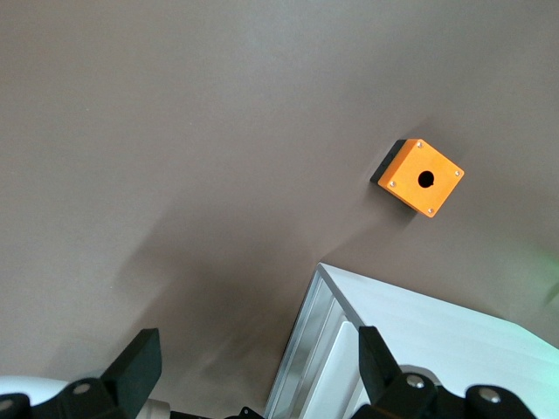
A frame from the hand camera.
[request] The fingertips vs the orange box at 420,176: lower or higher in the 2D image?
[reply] Lower
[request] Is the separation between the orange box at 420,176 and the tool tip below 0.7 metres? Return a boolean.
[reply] True
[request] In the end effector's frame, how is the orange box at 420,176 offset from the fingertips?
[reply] Right: 0.190 metres, then up: 0.072 metres, then forward: 0.272 metres
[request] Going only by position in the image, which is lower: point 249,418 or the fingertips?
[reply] Point 249,418
